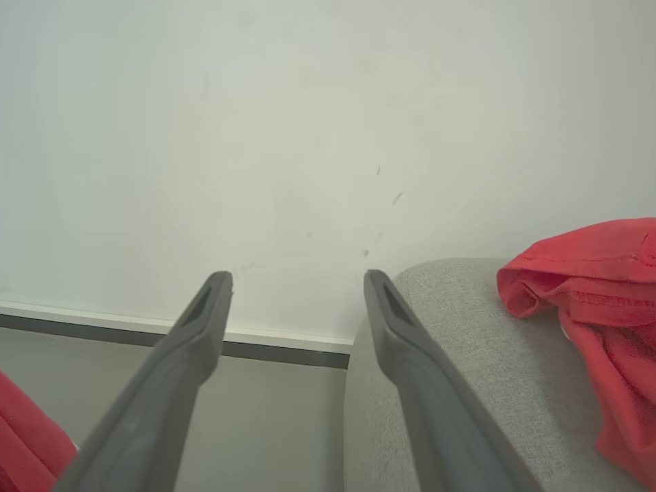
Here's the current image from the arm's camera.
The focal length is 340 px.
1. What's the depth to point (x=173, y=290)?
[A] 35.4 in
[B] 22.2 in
B
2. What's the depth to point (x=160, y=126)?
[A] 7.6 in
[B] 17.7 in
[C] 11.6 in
B
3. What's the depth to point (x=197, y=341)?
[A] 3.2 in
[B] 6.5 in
A
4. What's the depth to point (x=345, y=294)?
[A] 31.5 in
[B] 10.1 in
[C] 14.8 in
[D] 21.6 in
D
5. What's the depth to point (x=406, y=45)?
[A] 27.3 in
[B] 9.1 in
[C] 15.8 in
C
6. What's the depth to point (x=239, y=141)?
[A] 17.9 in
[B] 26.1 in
A
